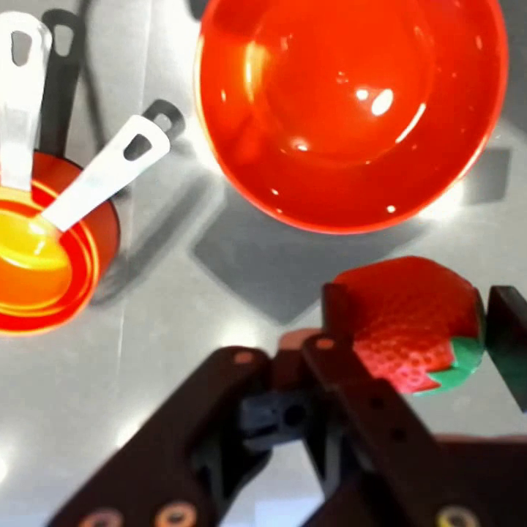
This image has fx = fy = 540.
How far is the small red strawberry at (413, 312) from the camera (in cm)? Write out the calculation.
Actual size ≈ 4.2 cm
Edges: (397, 258), (437, 391)
Size in the image = √((437 − 397)² + (391 − 258)²) = 139 px
Depth = focal length × actual size ÷ size in the image = 540 × 4.2 ÷ 139 = 16.3 cm
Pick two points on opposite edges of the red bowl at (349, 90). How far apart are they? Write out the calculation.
Actual size ≈ 13.5 cm
Edges: (200, 116), (497, 116)
Size in the image = 497 − 200 = 297 px
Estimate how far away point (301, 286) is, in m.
0.335
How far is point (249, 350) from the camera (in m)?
0.119
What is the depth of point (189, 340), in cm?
34.4
